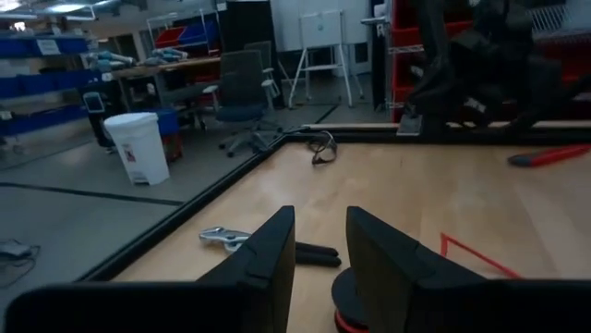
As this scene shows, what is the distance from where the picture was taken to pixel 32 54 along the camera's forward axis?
4.124 metres

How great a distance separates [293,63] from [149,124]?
128.82 inches

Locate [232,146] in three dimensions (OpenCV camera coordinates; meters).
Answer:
(-0.722, -0.249, 3.315)

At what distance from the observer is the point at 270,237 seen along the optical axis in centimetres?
7.8

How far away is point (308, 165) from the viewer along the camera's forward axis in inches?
25.02

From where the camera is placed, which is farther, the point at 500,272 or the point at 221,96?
the point at 221,96

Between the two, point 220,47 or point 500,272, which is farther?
point 220,47

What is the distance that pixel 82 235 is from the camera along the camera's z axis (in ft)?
6.608

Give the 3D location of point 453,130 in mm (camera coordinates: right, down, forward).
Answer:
(348, -85, 662)

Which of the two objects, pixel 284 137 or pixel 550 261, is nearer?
pixel 550 261

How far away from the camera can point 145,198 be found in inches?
96.82

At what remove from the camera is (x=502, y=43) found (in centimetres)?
48.1

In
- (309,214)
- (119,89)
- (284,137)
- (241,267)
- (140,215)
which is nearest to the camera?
(241,267)

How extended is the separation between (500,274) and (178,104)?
14.136 ft

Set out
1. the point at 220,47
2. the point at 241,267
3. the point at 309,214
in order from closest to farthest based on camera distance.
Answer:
1. the point at 241,267
2. the point at 309,214
3. the point at 220,47

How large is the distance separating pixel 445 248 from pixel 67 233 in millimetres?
2496

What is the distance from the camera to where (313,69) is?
520.0cm

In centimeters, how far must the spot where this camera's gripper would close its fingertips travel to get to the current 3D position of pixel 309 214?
34.8

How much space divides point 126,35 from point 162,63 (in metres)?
2.593

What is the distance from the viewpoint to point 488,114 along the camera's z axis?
466 millimetres

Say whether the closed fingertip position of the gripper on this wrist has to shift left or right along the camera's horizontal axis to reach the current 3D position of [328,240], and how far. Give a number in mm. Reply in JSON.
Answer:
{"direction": "right", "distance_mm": 30}

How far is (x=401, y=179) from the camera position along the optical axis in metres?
0.519

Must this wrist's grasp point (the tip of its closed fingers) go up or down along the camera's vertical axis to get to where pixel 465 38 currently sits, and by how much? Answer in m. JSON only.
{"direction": "up", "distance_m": 0.227}

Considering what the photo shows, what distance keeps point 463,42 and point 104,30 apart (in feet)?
20.337

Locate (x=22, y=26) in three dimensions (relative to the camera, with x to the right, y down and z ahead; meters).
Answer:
(-3.908, -2.028, 4.223)

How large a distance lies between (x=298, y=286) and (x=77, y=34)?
6010 millimetres

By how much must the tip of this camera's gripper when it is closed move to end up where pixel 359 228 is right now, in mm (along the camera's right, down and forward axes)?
(8, -2, -20)
